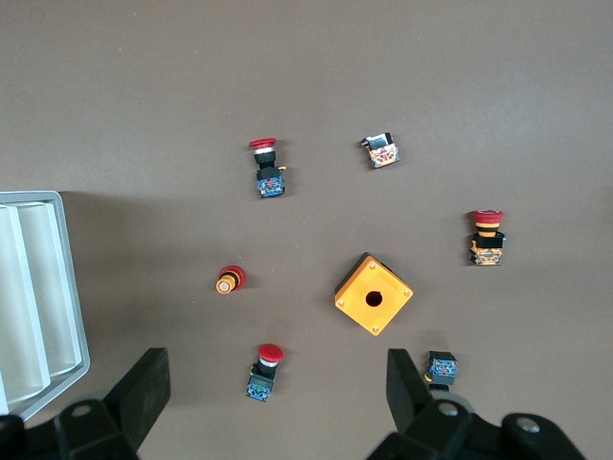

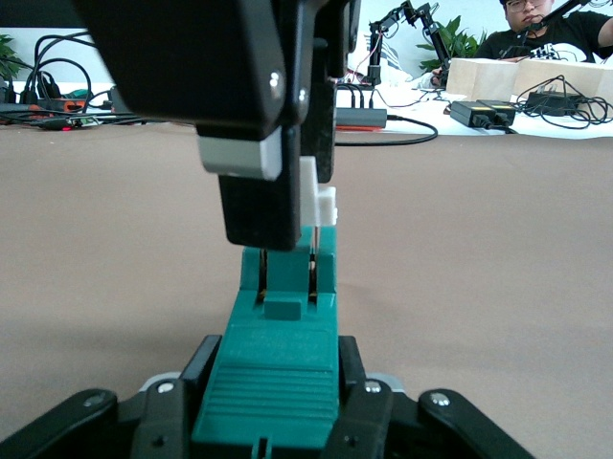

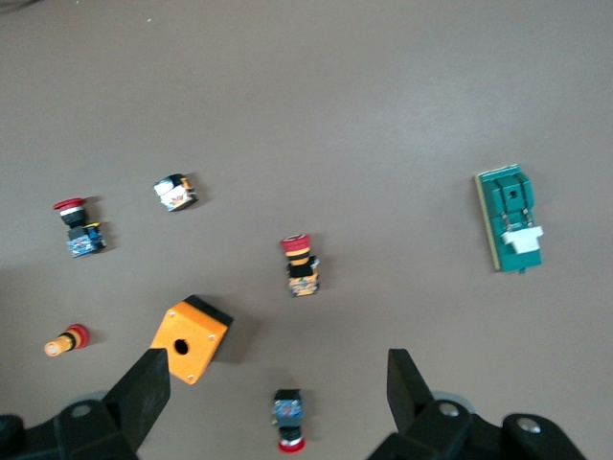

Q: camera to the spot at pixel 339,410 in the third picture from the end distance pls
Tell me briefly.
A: Roughly 58.1 cm from the viewpoint.
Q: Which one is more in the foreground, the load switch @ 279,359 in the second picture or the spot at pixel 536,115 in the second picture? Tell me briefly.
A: the load switch @ 279,359 in the second picture
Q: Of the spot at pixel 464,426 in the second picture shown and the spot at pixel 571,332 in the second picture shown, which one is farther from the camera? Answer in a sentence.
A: It's the spot at pixel 571,332 in the second picture shown.
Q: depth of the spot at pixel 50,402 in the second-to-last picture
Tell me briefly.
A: Roughly 14.9 cm from the viewpoint.
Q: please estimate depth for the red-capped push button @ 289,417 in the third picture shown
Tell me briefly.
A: Somewhere near 49.6 cm.
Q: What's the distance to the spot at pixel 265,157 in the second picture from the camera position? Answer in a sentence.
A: I'd estimate 9.5 cm.
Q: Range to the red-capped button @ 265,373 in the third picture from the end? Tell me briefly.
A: Somewhere near 55.2 cm.
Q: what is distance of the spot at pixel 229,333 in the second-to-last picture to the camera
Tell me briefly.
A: 14.0 cm or so.
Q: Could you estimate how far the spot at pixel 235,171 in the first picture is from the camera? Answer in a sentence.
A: It's about 53.1 cm away.
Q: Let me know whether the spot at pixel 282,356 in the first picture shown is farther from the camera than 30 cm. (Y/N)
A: Y
